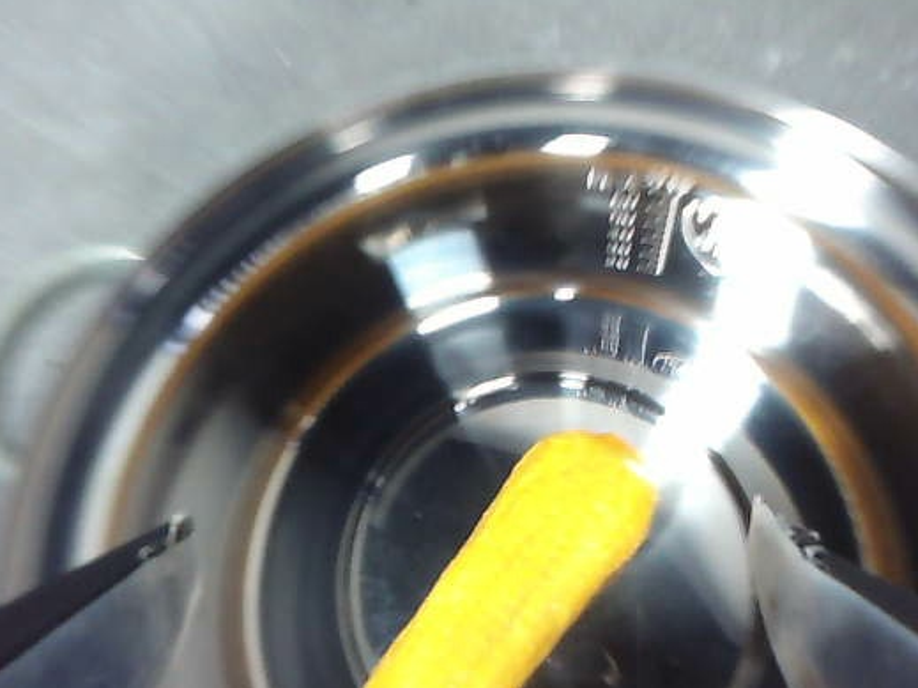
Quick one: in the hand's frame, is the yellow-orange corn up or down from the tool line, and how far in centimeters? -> Down 6.0 centimeters
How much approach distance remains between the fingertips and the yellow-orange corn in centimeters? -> 5.4 centimeters
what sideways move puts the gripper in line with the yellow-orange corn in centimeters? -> Right 0.5 centimeters
